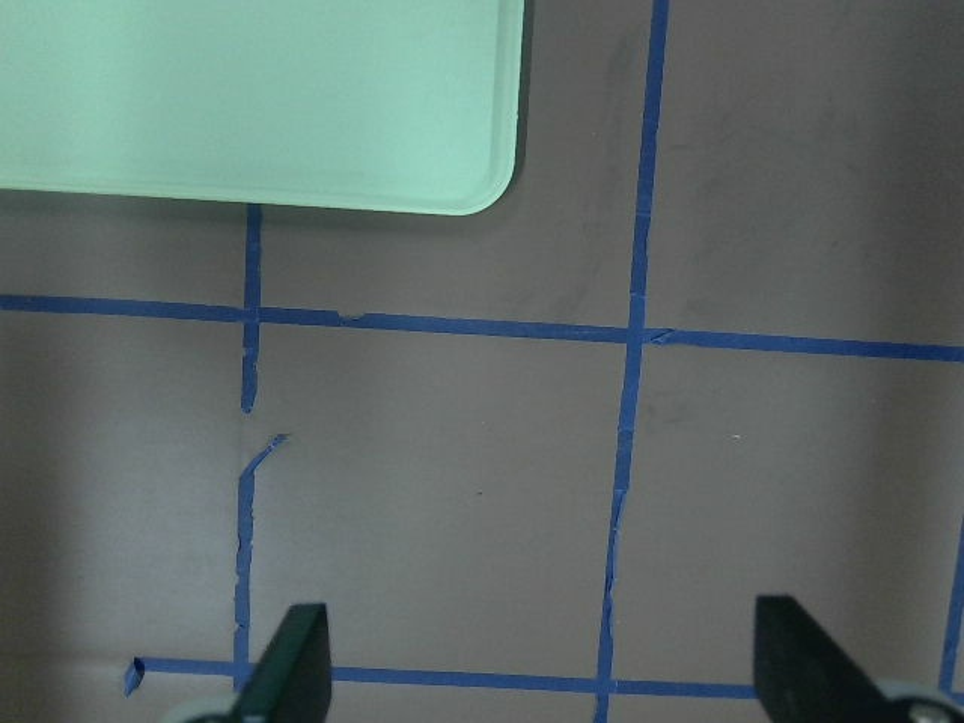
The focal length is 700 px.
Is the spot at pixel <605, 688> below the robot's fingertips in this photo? Yes
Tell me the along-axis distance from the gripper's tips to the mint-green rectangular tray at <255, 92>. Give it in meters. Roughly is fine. Roughly 0.28 m
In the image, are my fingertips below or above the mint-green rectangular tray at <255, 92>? Below
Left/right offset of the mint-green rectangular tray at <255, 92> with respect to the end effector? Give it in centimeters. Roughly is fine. Left: 15 cm
